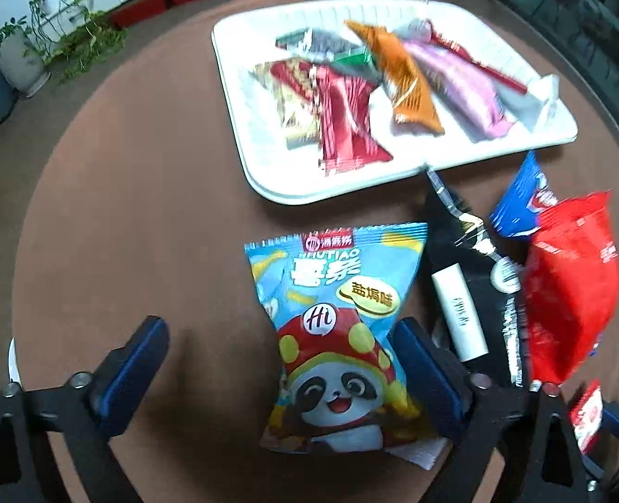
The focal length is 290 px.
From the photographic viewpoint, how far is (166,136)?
22.0 cm

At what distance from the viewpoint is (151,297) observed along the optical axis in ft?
0.571

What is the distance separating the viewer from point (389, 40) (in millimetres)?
199

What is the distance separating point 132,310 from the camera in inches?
6.72

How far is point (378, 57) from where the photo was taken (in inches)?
8.00

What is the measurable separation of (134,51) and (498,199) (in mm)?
1761

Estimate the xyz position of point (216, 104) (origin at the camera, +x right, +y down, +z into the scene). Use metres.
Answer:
(-0.084, -0.137, 0.231)

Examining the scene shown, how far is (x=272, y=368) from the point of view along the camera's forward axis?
16.0cm

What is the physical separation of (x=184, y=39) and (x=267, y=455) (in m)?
0.452

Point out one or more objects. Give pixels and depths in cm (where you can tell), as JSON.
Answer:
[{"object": "black packet", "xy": [470, 295], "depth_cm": 13.1}, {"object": "white tray", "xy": [238, 128]}, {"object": "panda snack bag", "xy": [338, 337]}, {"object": "brown table", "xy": [127, 221], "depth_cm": 19.3}]

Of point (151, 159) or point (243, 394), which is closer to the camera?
point (243, 394)

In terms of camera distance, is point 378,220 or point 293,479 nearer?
point 293,479

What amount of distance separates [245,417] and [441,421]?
0.122 meters

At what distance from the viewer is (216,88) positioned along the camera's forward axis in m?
0.239

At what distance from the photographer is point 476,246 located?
137 mm

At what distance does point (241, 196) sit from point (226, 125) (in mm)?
75

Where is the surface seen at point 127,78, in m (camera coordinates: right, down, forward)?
(-0.223, -0.218, 0.258)

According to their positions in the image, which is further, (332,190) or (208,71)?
(208,71)
